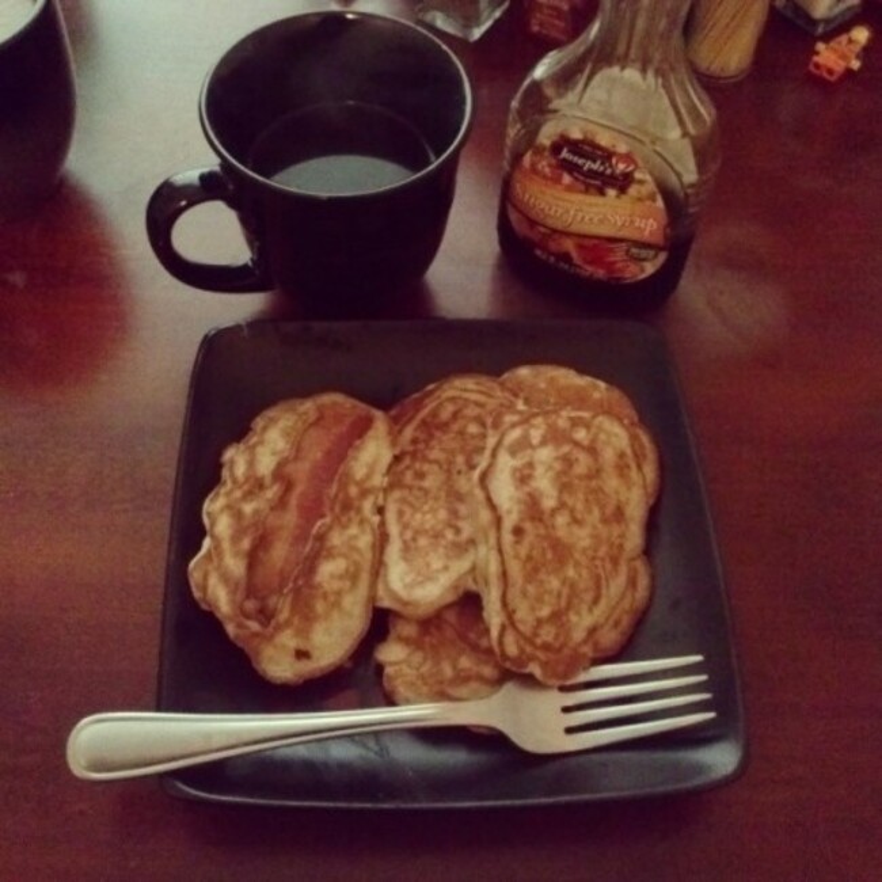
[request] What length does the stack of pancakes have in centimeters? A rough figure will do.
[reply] close to 15 cm
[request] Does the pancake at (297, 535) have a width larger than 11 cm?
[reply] No.
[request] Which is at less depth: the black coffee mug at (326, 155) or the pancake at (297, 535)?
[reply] The pancake is nearer the lens.
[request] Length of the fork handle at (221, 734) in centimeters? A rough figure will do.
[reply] I'd guess 12 cm.
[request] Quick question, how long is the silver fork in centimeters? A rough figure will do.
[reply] 19 cm, roughly.
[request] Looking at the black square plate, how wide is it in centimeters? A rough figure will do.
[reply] 19 cm, roughly.
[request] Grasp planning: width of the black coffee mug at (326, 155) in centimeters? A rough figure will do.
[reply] Around 10 cm across.
